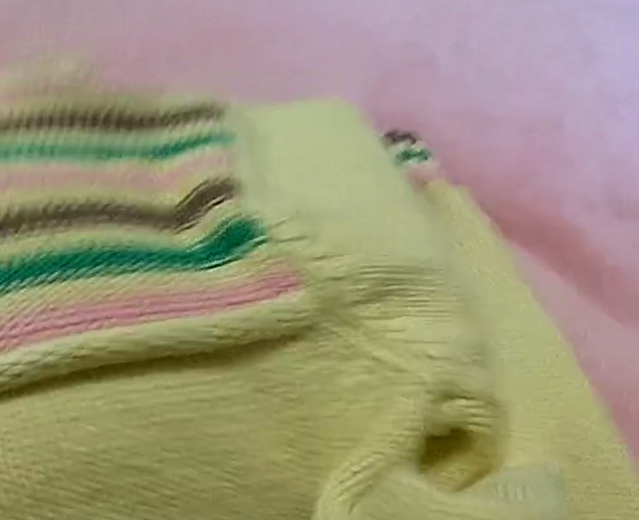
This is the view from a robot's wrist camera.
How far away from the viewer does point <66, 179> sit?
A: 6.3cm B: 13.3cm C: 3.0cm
B
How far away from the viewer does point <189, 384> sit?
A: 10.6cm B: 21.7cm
A
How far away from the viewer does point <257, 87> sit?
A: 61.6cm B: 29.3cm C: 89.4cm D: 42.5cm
B
